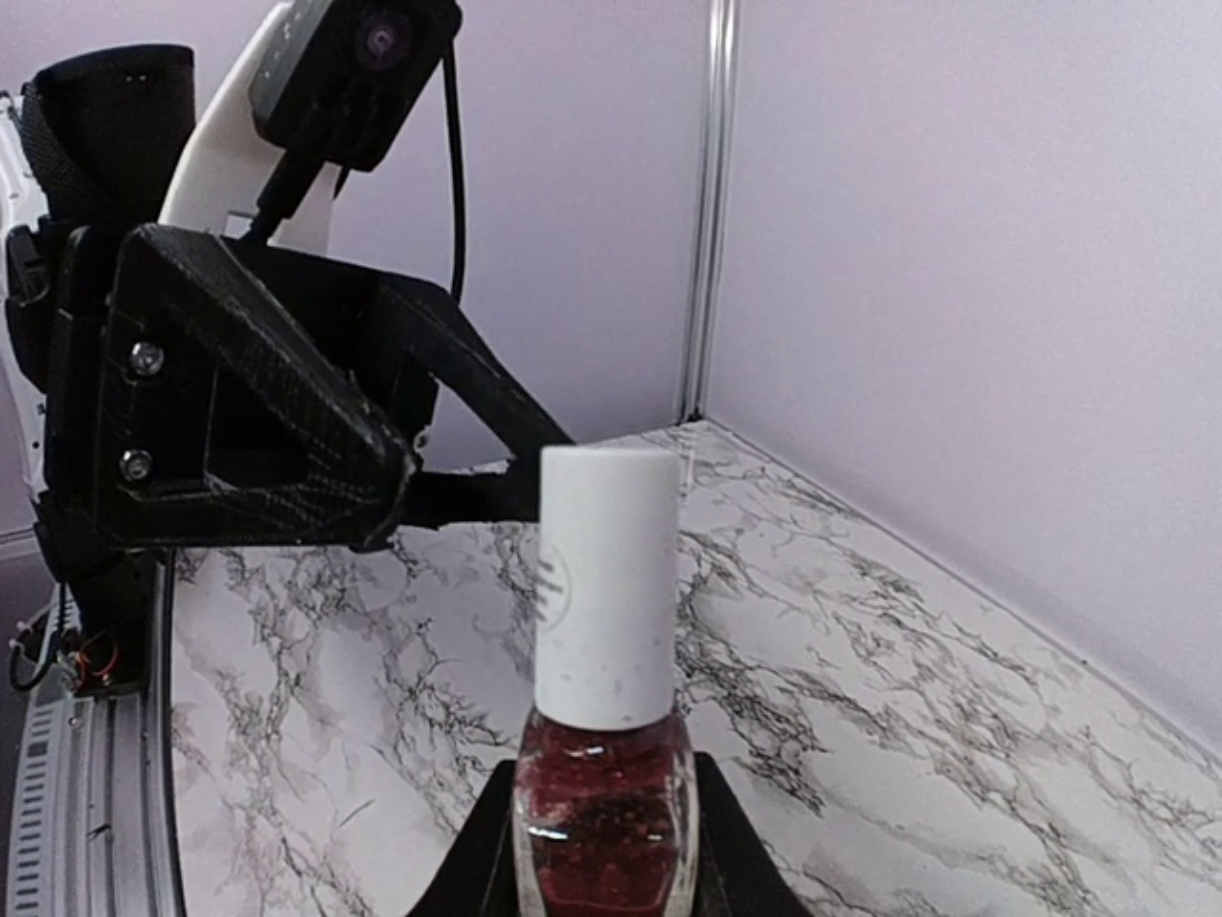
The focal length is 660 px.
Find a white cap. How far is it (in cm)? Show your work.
Location: (608, 511)
Edge pixels: (602, 728), (612, 447)
Apparent span = √((612 − 602)² + (728 − 447)²) = 281 px
Physical span ≈ 2.9 cm
Distance from the camera = focal length × physical span ÷ apparent span = 660 × 2.9 ÷ 281 = 6.8 cm
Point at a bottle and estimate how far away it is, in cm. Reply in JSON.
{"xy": [604, 782], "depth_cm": 6.4}
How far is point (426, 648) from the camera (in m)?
0.494
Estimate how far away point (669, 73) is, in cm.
78.3
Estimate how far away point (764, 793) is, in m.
0.382
